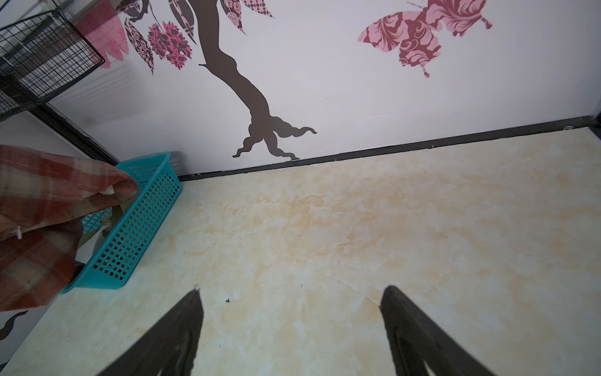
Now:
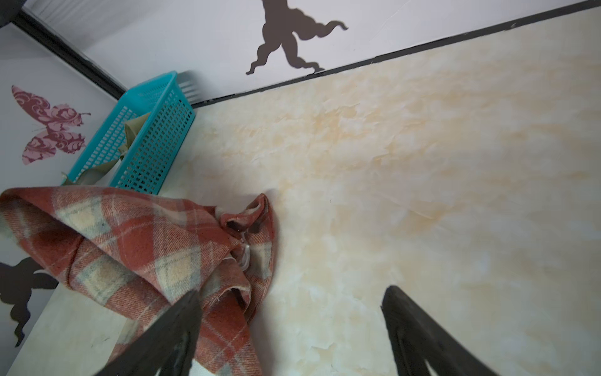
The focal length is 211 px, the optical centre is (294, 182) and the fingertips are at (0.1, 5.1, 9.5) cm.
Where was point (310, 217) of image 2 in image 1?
[283, 302]
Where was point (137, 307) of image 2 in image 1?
out of view
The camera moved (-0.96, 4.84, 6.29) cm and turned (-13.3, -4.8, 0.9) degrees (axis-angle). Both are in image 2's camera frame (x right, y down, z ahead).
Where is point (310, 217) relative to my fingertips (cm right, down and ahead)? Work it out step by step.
Match in image 1: (283, 302)
Lens distortion: small, but non-square pixels can throw off triangulation
Depth by eye ≈ 31.0 cm
Right of the camera ≈ 2.4 cm
Down from the camera ≈ 4.8 cm
Offset = (right, down, depth) − fingertips = (2.4, 4.8, 31.0) − (0.1, 5.1, 9.5) = (2.3, -0.3, 21.5) cm
If I closed now, would that point be between the fingertips? no
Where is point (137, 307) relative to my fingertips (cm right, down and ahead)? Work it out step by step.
Match in image 1: out of view, so can't triangulate
Depth by eye ≈ 24.2 cm
Right of the camera ≈ -18.0 cm
Down from the camera ≈ 13.5 cm
Offset = (right, down, depth) − fingertips = (-18.0, 13.5, 24.2) − (0.1, 5.1, 9.5) = (-18.1, 8.4, 14.7) cm
If I closed now, would that point be between the fingertips? no
